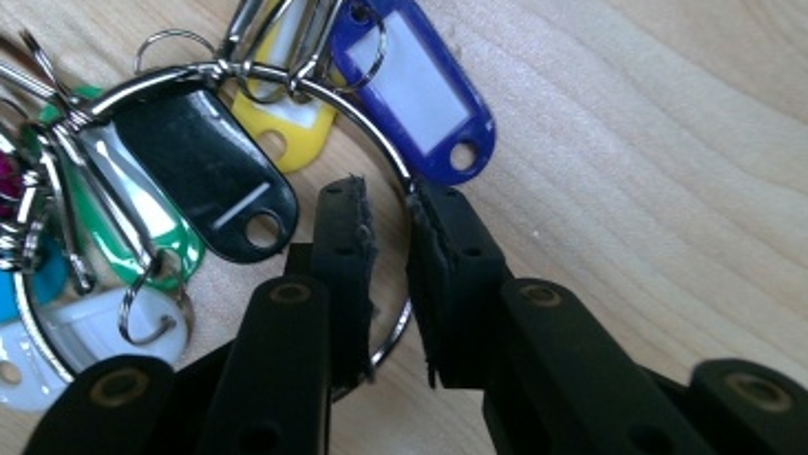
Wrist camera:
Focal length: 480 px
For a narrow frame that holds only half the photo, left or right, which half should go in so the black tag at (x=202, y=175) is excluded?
right
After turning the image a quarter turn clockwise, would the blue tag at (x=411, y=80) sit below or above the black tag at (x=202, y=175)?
below
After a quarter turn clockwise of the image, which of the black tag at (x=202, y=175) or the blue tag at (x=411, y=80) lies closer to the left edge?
the black tag
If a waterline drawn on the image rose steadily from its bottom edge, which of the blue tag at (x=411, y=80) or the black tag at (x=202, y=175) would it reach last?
the blue tag
